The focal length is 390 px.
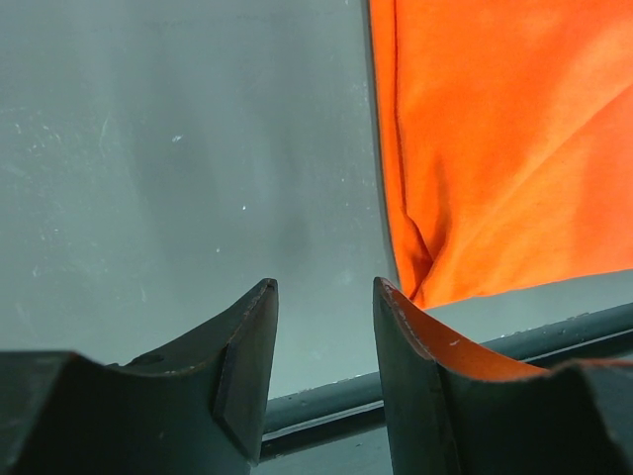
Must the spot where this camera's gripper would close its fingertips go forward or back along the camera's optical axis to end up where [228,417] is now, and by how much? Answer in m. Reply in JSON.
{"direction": "back", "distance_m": 0.071}

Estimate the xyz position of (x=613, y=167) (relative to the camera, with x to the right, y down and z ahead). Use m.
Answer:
(0.147, -0.035, 0.192)

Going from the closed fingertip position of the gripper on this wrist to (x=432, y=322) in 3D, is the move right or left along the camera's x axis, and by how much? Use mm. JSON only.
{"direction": "right", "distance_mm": 28}

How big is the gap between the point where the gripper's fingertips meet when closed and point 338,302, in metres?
0.054

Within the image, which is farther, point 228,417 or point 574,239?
point 574,239

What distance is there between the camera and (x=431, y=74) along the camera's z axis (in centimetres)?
15.7

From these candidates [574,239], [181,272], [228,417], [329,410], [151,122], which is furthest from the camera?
[329,410]

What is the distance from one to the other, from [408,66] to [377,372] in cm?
16.3

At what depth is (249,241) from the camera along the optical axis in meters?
0.180

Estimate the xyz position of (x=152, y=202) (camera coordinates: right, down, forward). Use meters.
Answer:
(-0.072, -0.015, 0.164)

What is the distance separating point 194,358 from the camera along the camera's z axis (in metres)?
0.074

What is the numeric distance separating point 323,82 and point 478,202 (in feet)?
0.272

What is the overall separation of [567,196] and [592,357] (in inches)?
5.39

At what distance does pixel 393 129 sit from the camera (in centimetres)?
16.9

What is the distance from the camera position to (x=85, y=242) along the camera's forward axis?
16.3 centimetres

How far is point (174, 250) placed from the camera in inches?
6.80

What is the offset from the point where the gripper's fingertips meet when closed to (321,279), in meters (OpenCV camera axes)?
(-0.001, 0.002, 0.045)

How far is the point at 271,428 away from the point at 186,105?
6.98 inches

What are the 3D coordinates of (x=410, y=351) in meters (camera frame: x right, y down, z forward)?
(0.019, 0.024, 0.082)

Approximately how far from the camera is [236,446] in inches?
3.38

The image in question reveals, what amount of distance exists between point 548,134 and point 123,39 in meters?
0.171

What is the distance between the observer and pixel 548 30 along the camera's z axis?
6.14 inches

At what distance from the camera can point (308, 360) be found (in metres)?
0.208

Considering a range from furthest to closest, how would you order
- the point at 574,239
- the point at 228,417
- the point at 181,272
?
the point at 574,239 > the point at 181,272 > the point at 228,417

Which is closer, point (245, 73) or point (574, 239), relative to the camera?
point (245, 73)

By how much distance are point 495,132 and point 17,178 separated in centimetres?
19.2

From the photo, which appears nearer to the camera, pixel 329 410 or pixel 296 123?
pixel 296 123
